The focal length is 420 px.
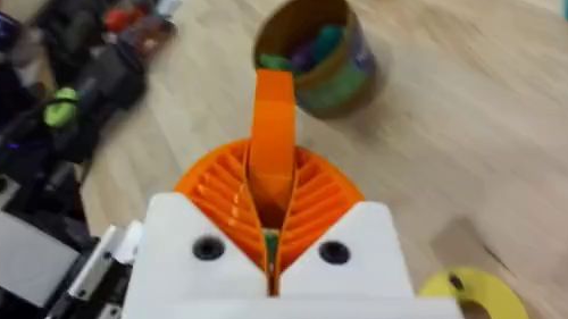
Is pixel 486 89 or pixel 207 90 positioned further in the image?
pixel 207 90

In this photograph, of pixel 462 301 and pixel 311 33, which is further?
pixel 311 33

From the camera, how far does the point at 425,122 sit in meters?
0.490

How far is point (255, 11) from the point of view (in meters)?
0.775

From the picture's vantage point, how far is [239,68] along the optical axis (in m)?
0.721

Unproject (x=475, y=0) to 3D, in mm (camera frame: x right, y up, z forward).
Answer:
(240, 200, 528)

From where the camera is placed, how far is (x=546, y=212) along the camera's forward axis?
38.8 centimetres

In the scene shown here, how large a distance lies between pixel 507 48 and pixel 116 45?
0.752 m

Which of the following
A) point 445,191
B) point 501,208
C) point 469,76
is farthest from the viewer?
point 469,76

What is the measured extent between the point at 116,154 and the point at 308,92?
1.597 ft

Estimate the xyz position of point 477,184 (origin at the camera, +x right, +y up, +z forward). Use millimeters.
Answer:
(193, -25, 430)

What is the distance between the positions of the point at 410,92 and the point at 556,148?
0.166 meters

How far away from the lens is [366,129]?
1.731 feet

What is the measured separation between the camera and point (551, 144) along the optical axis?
411 mm

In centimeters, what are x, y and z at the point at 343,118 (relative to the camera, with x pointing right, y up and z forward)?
(7.8, 5.4, 55.3)

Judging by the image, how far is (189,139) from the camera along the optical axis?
2.307ft

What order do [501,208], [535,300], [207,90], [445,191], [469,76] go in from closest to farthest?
[535,300]
[501,208]
[445,191]
[469,76]
[207,90]

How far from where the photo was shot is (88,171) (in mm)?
834

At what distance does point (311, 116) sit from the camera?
581mm

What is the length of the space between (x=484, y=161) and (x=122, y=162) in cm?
61.9

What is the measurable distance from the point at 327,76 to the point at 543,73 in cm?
22.2

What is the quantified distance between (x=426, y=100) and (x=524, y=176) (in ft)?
0.455
